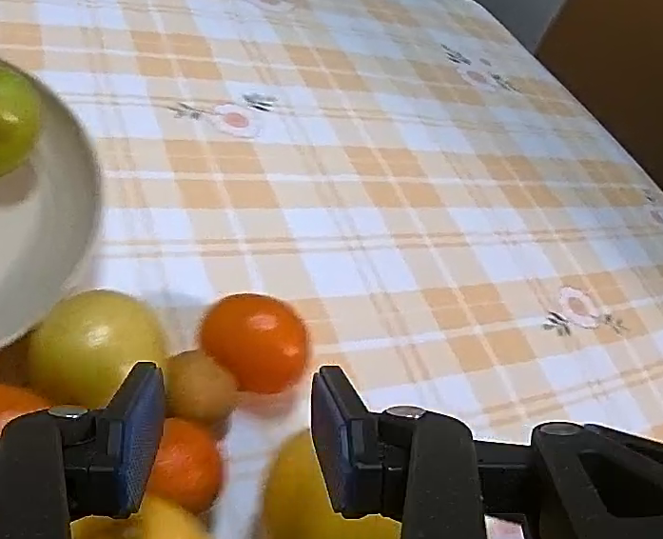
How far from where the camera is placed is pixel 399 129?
1.443ft

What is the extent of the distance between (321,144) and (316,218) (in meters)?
0.062

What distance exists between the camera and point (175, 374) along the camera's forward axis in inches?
9.26

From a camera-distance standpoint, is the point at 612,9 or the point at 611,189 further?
the point at 612,9

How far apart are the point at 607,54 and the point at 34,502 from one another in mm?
914

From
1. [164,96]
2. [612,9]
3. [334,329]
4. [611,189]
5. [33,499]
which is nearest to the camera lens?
[33,499]

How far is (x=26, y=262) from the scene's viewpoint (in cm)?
25.8

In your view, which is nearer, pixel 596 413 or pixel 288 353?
pixel 288 353

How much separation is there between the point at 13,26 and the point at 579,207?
379 millimetres

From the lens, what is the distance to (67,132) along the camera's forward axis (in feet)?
0.949

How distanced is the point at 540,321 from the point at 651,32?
617mm

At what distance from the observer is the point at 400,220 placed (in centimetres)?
37.7

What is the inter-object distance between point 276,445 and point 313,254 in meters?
0.105

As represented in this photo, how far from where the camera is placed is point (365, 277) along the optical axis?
337mm

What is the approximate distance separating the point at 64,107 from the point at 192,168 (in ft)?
0.238

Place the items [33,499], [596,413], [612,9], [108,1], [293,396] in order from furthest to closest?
[612,9] > [108,1] > [596,413] > [293,396] > [33,499]

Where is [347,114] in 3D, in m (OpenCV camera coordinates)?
(0.011, -0.093, 0.426)

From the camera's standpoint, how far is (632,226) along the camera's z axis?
18.90 inches

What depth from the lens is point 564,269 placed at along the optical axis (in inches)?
16.05

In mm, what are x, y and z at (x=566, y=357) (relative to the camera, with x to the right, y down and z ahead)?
(123, 47, 356)

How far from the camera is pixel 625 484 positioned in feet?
0.292

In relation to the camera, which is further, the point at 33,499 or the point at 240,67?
the point at 240,67

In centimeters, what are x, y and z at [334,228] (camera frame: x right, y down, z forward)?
(0.1, -2.0, 35.3)
